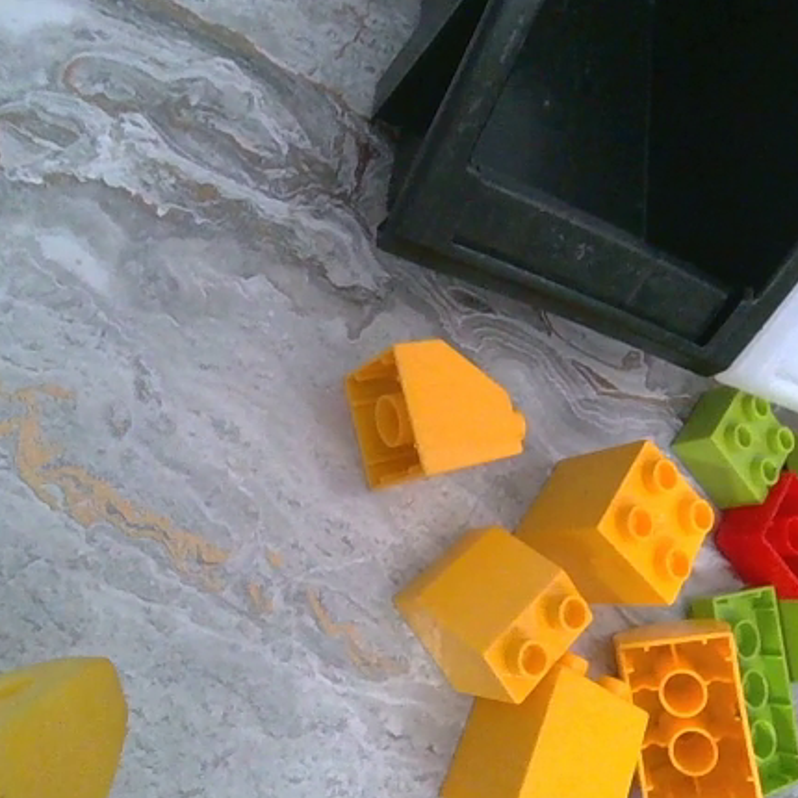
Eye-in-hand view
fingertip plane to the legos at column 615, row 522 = 87 millimetres
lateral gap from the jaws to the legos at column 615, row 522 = right by 33 millimetres
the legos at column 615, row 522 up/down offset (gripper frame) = down by 30 millimetres
